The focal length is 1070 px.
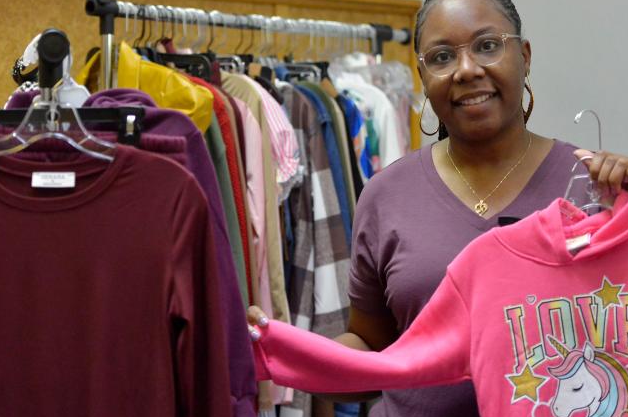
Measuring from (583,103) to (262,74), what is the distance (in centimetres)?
79

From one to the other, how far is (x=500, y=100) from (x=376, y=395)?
0.52 metres

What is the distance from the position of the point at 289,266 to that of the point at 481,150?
3.65 ft

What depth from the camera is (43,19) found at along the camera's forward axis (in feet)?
9.48

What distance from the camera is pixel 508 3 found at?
1.57 meters

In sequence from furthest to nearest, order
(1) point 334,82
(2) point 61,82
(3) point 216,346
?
(1) point 334,82 → (2) point 61,82 → (3) point 216,346

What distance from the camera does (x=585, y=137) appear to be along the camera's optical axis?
2585 mm

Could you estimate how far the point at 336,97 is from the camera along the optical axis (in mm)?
2774

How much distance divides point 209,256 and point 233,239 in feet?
2.82

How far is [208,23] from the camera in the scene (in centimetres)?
266

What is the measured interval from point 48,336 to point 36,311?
0.12 ft

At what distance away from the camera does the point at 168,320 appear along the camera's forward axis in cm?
143

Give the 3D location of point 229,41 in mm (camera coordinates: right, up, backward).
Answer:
(-249, 492, -3155)

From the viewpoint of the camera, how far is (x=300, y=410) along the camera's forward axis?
256cm

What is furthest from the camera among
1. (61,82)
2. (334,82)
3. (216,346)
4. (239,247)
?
(334,82)

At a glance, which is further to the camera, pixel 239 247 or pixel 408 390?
pixel 239 247

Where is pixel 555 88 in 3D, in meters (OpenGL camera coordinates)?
(0.61, 0.30, -2.68)

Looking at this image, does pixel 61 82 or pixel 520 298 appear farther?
pixel 61 82

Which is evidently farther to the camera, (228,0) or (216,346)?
(228,0)

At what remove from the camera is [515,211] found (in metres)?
1.53

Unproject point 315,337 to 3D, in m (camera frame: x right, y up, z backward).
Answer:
(0.00, -0.18, -1.50)

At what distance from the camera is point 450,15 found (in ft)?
5.03

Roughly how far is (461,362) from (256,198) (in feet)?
3.43
